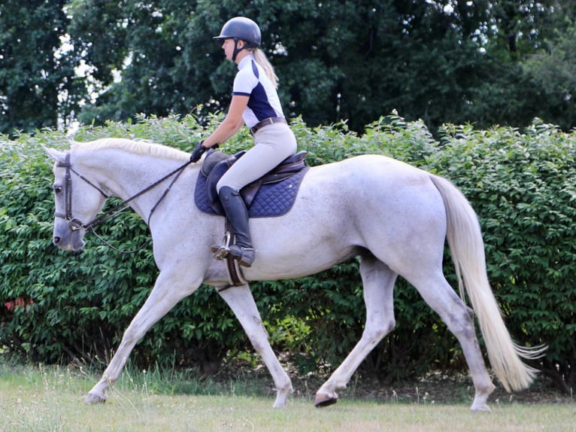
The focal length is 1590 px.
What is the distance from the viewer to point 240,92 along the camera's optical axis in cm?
1257

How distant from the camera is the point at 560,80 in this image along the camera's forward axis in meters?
43.5

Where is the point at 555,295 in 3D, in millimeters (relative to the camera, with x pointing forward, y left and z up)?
(14430, -2432, -722)

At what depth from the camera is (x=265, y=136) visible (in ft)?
41.8

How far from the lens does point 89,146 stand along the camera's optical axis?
548 inches

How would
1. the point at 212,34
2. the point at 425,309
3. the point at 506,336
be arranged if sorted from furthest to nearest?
the point at 212,34, the point at 425,309, the point at 506,336

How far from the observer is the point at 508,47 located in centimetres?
5506

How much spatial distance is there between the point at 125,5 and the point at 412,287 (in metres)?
39.3

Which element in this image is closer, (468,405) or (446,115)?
(468,405)

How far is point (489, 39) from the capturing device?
169 feet

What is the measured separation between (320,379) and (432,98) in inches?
1234

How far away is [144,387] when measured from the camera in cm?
1473

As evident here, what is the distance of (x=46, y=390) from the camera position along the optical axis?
13.1m

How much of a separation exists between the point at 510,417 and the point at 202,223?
2941 millimetres

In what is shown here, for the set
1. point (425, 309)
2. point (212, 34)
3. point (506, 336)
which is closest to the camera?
point (506, 336)

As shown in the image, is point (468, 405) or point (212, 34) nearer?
point (468, 405)

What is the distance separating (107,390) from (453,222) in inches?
128

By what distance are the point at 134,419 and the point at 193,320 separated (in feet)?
15.2

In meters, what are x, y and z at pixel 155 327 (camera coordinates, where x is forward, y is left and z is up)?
(16.30, 1.36, -1.14)

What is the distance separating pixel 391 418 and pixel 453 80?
116ft

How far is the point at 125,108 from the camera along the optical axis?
5016 centimetres

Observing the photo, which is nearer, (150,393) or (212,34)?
(150,393)

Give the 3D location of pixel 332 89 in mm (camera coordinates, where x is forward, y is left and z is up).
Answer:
(48500, -1368, 3875)
